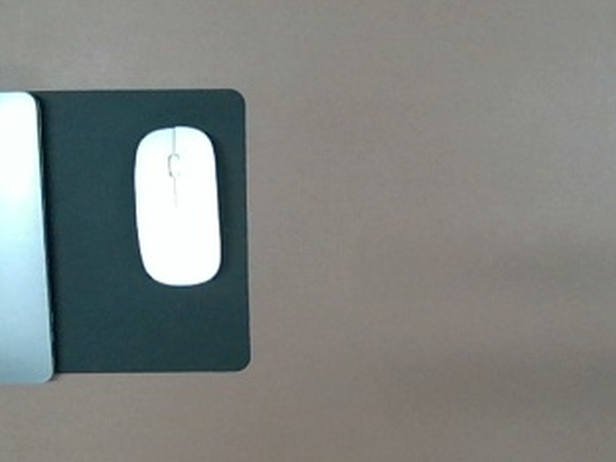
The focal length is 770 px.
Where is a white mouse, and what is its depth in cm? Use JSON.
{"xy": [174, 164], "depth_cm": 54.5}
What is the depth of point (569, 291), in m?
0.58
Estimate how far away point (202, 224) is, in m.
0.55
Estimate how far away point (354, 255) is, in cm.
57.1
